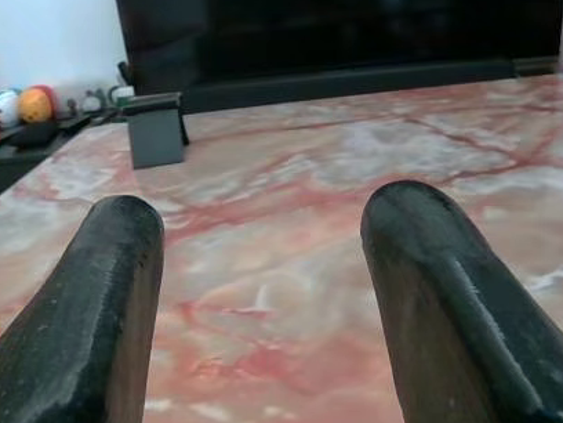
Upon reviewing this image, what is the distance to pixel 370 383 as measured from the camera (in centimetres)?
30.4

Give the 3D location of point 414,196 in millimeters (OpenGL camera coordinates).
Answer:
(24, 3, -102)

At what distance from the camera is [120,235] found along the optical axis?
8.7 cm

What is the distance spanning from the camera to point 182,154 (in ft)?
2.210

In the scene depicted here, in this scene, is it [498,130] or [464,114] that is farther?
[464,114]

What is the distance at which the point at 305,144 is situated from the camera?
677 millimetres

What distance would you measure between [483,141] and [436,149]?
52 millimetres

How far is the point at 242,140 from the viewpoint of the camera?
72.7 centimetres

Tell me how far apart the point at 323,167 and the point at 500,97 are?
0.315 metres

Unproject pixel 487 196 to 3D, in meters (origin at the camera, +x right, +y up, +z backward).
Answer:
(0.174, 0.013, -0.491)

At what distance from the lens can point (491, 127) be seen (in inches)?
25.79

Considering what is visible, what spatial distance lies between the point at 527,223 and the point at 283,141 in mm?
330

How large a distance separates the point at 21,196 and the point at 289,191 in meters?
0.325

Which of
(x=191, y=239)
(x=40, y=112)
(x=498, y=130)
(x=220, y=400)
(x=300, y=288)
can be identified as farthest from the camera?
(x=40, y=112)

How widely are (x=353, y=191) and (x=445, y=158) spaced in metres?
0.116

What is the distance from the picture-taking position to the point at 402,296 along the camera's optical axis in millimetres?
90

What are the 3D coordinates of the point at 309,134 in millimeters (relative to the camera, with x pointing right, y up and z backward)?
(34, 98, -710)

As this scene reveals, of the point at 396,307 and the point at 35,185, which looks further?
the point at 35,185

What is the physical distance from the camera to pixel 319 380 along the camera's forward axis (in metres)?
0.309

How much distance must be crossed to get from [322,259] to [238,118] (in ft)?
1.495

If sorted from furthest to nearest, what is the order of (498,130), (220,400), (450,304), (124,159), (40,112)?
(40,112) → (124,159) → (498,130) → (220,400) → (450,304)

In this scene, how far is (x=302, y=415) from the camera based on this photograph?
0.288 meters

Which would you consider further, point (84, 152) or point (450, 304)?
point (84, 152)
